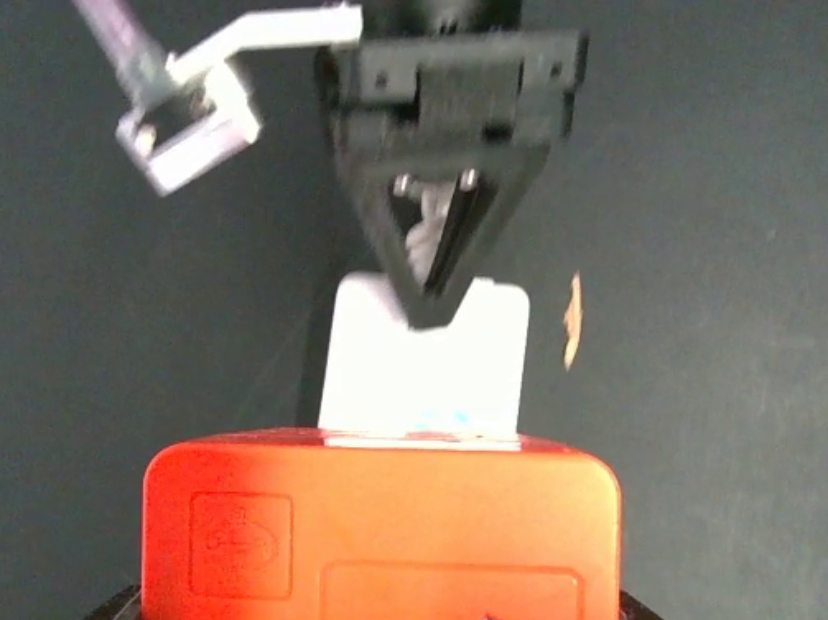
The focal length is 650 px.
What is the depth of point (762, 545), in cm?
25.7
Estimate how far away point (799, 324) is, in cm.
26.5
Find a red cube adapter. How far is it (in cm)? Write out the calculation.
Pixel: (386, 615)
Endpoints: (143, 608), (617, 614)
Span in pixels = sqrt((617 - 143)^2 + (614 - 608)^2) = 474 px
Physical span: about 5.7 cm
Distance = focal length * physical span / span in pixels = 650 * 5.7 / 474 = 7.8 cm
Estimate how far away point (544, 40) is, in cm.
15.5
